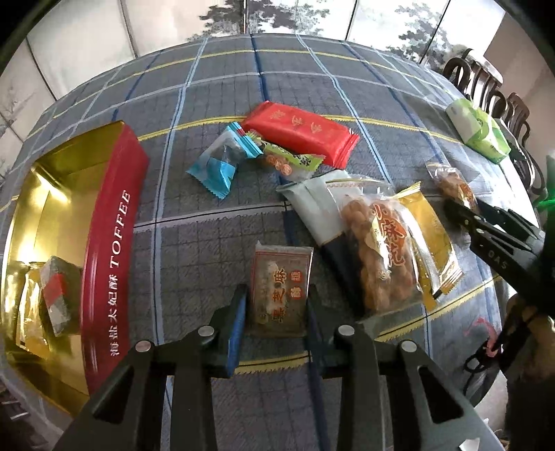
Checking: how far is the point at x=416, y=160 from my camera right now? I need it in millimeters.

196 mm

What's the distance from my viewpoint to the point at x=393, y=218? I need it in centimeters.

12.6 cm

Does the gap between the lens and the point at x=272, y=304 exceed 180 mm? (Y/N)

N

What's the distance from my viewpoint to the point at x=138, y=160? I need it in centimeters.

15.2 cm

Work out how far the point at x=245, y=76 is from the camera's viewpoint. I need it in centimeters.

23.0 cm

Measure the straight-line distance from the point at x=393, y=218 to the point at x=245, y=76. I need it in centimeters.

25.9 cm

